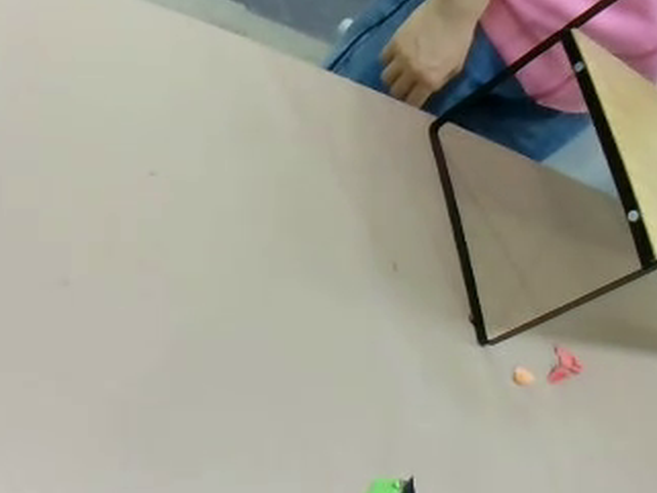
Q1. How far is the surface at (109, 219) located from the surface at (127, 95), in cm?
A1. ~10 centimetres

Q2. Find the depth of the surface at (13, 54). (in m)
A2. ~0.45 metres

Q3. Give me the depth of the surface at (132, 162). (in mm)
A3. ~470 millimetres

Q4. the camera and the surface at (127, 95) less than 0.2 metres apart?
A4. no

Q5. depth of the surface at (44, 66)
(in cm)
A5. ~46 centimetres

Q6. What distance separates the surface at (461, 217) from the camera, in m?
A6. ~0.66 metres

